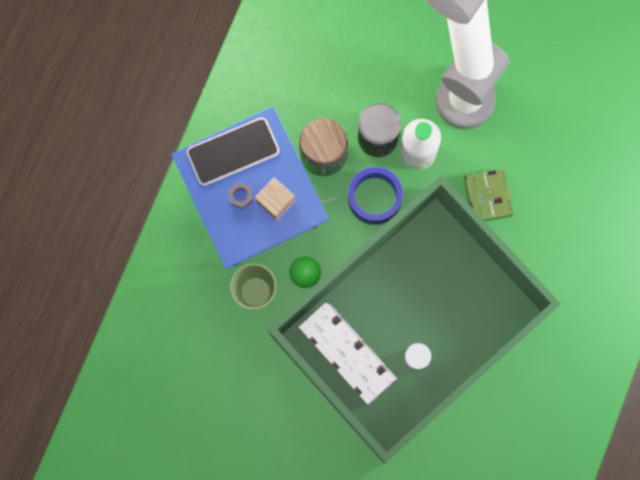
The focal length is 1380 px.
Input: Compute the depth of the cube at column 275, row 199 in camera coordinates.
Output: Approx. 2.3 meters.
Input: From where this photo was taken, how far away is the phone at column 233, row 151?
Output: Approx. 2.4 meters.
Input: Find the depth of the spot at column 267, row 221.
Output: Approx. 2.4 meters.
